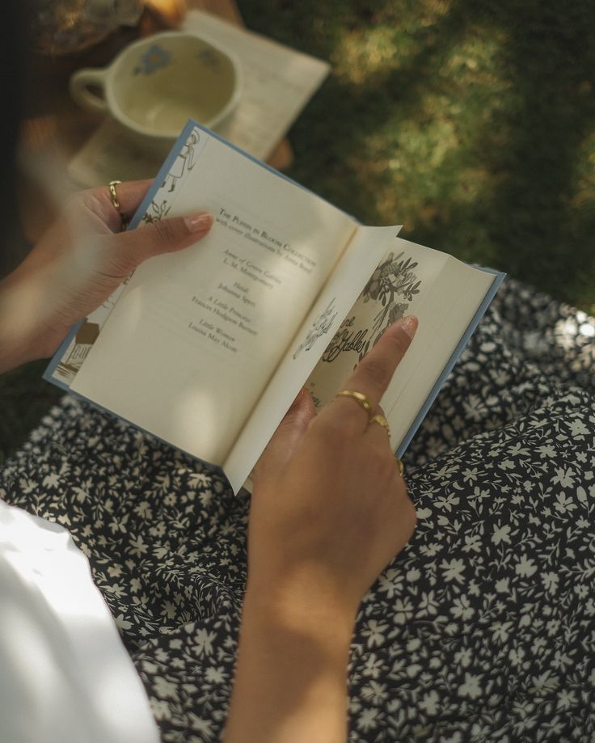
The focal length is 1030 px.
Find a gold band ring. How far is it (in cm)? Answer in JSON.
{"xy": [117, 202], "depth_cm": 60.6}
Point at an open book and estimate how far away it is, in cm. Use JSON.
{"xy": [262, 312], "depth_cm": 58.6}
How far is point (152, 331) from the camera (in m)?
0.589
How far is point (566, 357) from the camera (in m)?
0.686
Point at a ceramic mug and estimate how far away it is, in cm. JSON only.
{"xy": [162, 87], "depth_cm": 74.8}
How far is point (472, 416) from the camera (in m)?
0.635
